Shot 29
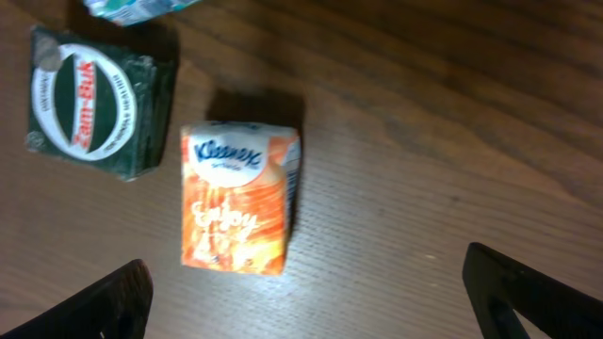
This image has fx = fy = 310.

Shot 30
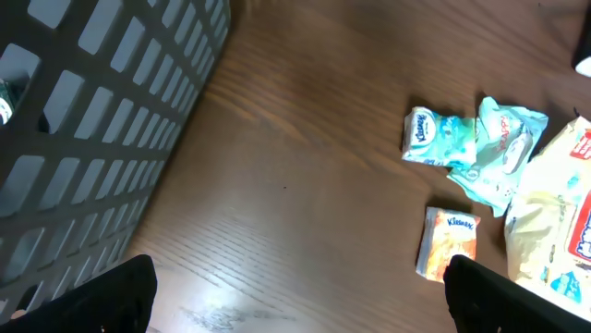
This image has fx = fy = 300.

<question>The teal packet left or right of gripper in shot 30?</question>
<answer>right</answer>
